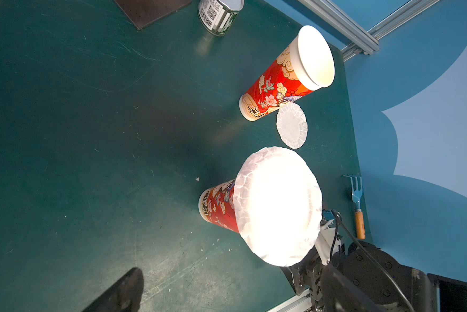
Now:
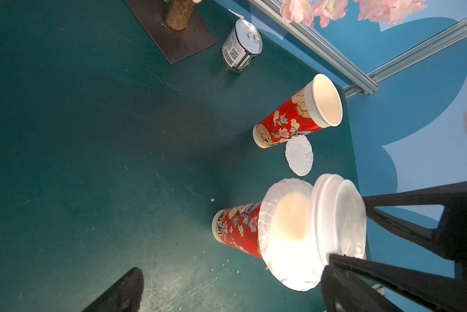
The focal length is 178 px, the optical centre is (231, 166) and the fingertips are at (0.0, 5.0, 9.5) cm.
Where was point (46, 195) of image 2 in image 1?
[7, 184]
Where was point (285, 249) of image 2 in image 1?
[267, 223]
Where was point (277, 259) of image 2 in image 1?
[257, 235]
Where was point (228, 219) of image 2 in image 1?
[212, 197]
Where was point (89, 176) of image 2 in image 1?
[54, 161]
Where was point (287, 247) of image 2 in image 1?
[269, 220]
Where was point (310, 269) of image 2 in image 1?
[296, 243]
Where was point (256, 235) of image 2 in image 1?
[234, 211]
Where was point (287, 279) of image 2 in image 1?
[268, 255]
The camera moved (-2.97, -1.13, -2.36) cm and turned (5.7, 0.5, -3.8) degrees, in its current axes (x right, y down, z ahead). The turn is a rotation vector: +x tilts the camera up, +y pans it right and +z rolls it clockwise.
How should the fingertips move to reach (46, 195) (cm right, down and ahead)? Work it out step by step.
In image 1: (7, 184)
Lens distortion: small
Without the rotation = (7, 184) rotated by (-5.7, -0.5, 3.8) degrees = (-1, 187)
Shift in x = -1 − 46 = -47 px
Pixels from centre = -1 − 231 = -232 px
Depth = (focal length × move right − pixels from centre × move ahead) / shift = (178 × (-2.97) − (-232) × (-2.36)) / (-47) = (-528.66 − 547.52) / (-47) = -1076.18 / (-47) = 22.9 cm
Right of the camera ≈ -23.9 cm
Down from the camera ≈ 3.4 cm
Offset = (right, down, depth) − fingertips = (-23.9, 3.4, 22.9) − (0.0, 5.0, 9.5) = (-23.9, -1.6, 13.4) cm
Would closing now pinch that exact spot? no
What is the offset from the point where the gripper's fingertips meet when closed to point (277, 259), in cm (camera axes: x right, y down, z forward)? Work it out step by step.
In image 1: (257, 235)
Lens distortion: small
Without the rotation = (257, 235) rotated by (-5.7, -0.5, 3.8) degrees = (251, 258)
Shift in x = 251 − 277 = -26 px
Pixels from centre = 251 − 231 = 20 px
Depth = (focal length × move right − pixels from centre × move ahead) / shift = (178 × (-2.97) − 20 × (-2.36)) / (-26) = (-528.66 − (-47.2)) / (-26) = -481.46 / (-26) = 18.5 cm
Right of the camera ≈ 4.8 cm
Down from the camera ≈ 8.9 cm
Offset = (right, down, depth) − fingertips = (4.8, 8.9, 18.5) − (0.0, 5.0, 9.5) = (4.8, 3.9, 9.0) cm
Would closing now pinch that exact spot? no
